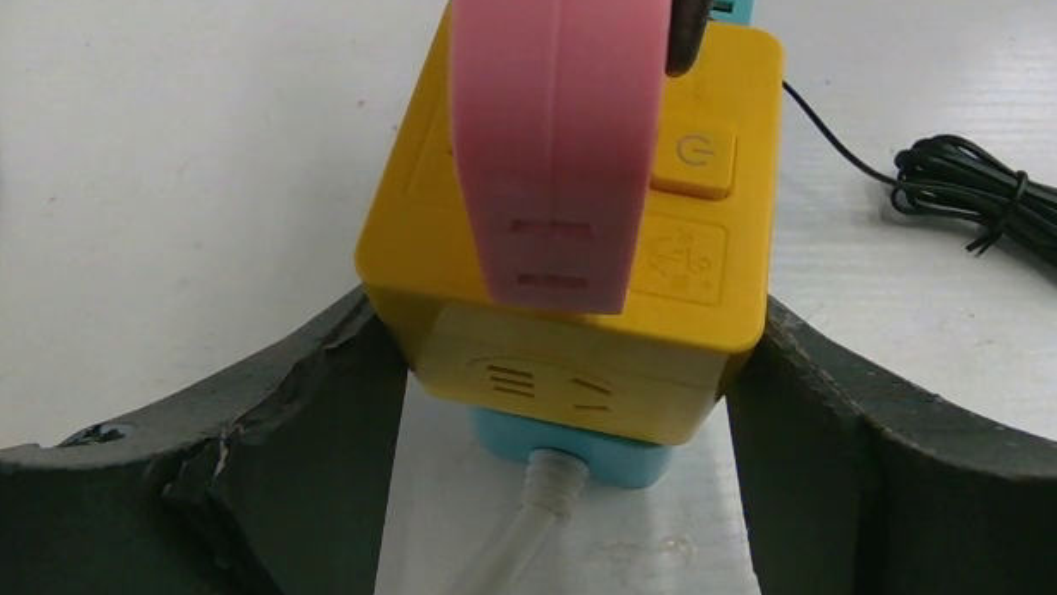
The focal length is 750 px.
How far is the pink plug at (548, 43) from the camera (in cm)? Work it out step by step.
True size ≈ 1.8 cm
Edges: (453, 37), (666, 52)
Apparent size = √((666 − 453)² + (52 − 37)²) = 214 px
Depth = focal length × true size / apparent size = 750 × 1.8 / 214 = 6.3 cm
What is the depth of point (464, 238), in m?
0.103
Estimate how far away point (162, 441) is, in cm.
7.0
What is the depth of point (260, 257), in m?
0.209
